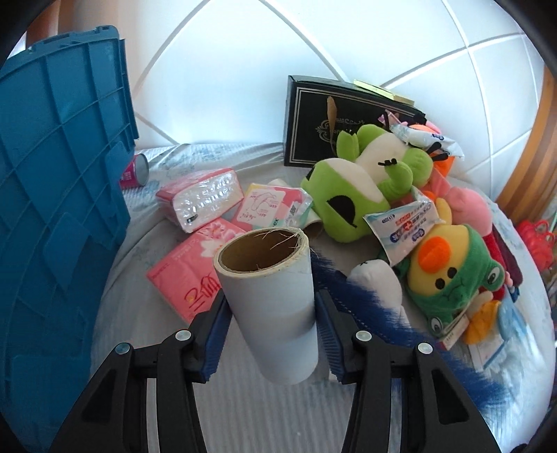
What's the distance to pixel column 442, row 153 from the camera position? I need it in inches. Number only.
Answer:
9.0
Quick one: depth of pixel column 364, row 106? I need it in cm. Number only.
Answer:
31.6
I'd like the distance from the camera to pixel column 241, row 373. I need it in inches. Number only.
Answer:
7.5
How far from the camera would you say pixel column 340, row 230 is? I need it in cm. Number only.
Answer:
26.5
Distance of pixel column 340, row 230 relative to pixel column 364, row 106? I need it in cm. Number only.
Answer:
25.2
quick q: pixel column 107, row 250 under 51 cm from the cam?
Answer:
yes
